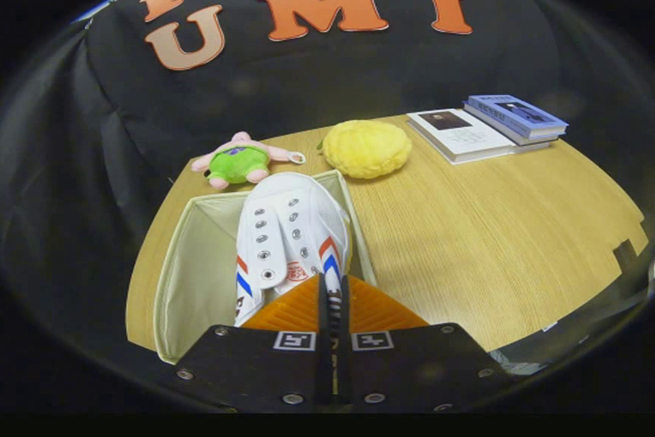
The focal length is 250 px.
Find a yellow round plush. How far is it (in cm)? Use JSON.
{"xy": [367, 147], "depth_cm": 40.4}
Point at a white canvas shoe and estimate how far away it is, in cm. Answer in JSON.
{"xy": [293, 241], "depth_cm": 15.4}
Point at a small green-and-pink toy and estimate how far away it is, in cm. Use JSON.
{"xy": [236, 163], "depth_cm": 46.2}
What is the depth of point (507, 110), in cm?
45.7
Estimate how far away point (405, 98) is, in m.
0.763
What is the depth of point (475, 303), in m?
0.241
